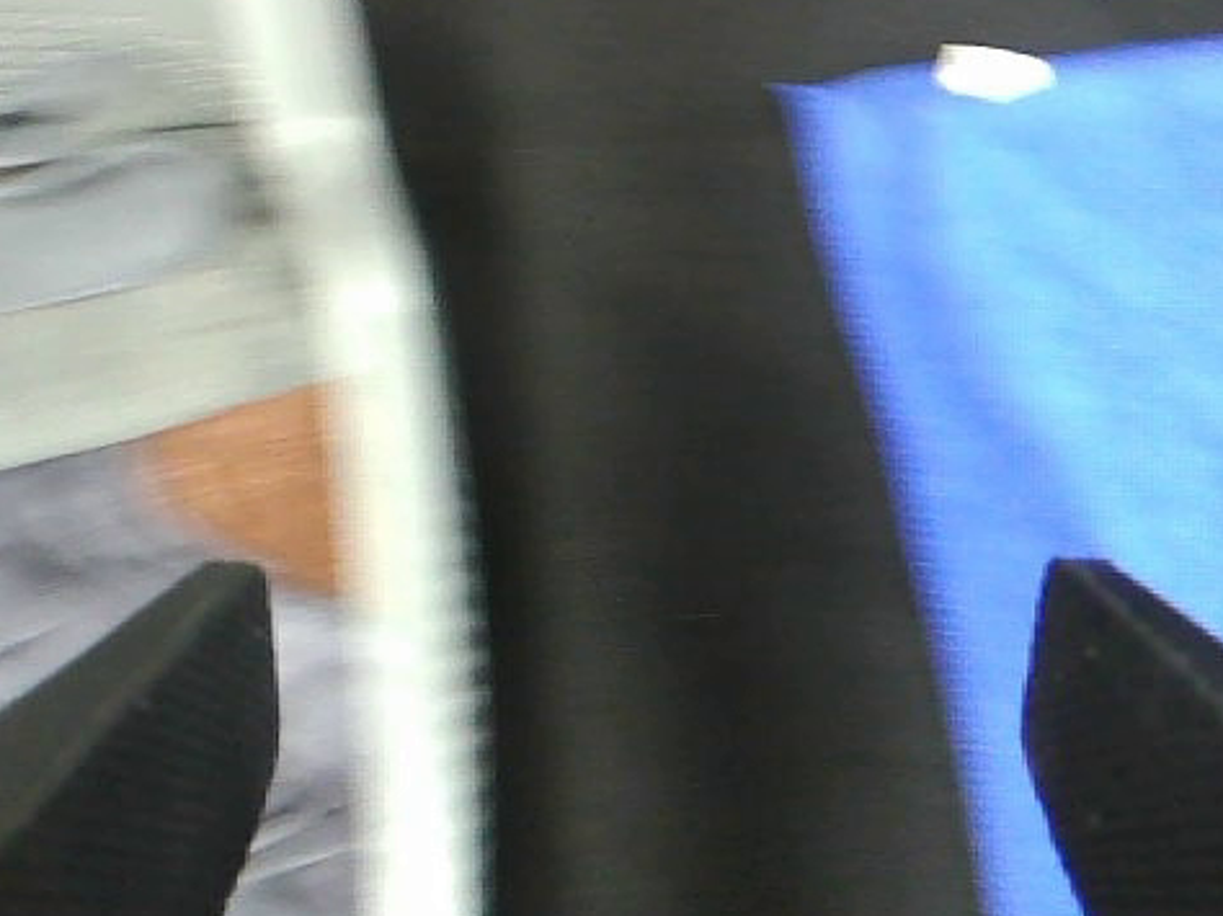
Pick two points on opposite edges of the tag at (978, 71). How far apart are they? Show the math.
Physical size ≈ 4.1 cm
Endpoints: (936, 65), (1053, 84)
Size in pixels = √((1053 − 936)² + (84 − 65)²) = 119 px
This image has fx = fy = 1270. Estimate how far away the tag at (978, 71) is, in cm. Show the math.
Distance from the camera = focal length × physical size ÷ size in pixels = 1270 × 4.1 ÷ 119 = 43.8 cm
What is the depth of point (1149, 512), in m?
0.409
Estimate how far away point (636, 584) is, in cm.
40.0
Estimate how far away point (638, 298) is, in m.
0.422
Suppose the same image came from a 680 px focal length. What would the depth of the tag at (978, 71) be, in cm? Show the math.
Distance from the camera = focal length × physical size ÷ size in pixels = 680 × 4.1 ÷ 119 = 23.4 cm
